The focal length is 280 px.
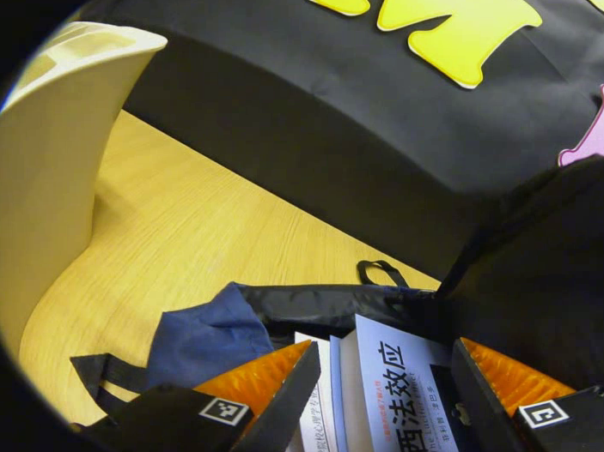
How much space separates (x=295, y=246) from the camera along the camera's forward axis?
398mm

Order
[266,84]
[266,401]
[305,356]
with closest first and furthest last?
[266,401], [305,356], [266,84]

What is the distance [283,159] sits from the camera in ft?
1.47

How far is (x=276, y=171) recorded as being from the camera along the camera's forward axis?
46.0 cm

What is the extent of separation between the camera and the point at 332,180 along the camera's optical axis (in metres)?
0.46

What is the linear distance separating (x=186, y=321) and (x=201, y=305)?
0.076 ft

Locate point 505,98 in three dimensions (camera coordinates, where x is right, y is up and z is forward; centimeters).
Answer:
(31.7, 25.8, 32.2)

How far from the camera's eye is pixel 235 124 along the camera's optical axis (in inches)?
16.44

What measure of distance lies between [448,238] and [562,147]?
319mm

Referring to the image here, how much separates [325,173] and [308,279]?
0.21 m

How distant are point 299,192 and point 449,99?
0.31m

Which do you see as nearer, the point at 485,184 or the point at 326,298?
the point at 326,298

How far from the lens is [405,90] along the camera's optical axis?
36.0cm

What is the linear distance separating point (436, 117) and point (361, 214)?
0.24 m

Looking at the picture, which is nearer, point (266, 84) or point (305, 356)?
point (305, 356)

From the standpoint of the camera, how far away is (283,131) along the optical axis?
0.42m

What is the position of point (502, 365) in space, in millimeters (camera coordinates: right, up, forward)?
(84, -74, 85)

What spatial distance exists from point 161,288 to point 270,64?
0.37 m

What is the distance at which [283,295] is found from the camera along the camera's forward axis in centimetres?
23.0

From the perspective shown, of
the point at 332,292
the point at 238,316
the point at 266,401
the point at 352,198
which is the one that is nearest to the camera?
the point at 266,401

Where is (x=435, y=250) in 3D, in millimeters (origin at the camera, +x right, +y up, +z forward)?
(264, -55, 502)

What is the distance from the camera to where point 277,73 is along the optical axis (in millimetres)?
369
